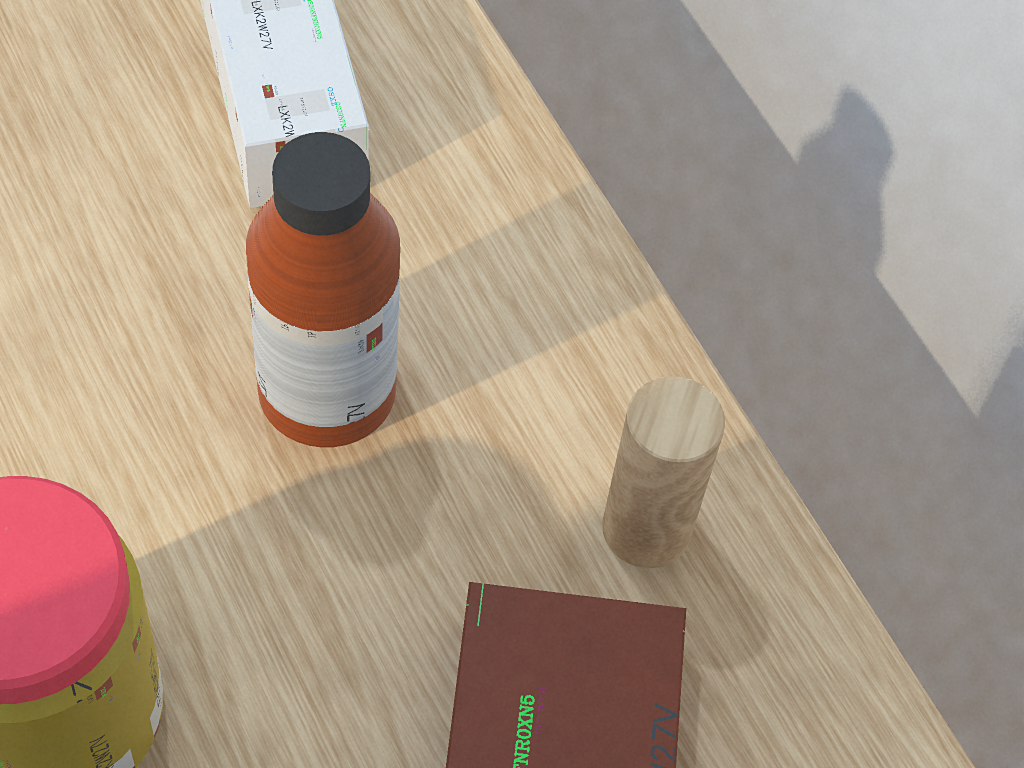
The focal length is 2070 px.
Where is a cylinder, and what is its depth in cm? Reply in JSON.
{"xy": [662, 470], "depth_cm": 65.6}
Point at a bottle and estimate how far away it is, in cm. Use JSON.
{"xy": [324, 295], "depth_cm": 65.2}
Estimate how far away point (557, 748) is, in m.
0.652
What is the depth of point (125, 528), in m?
0.712
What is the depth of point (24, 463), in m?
0.722
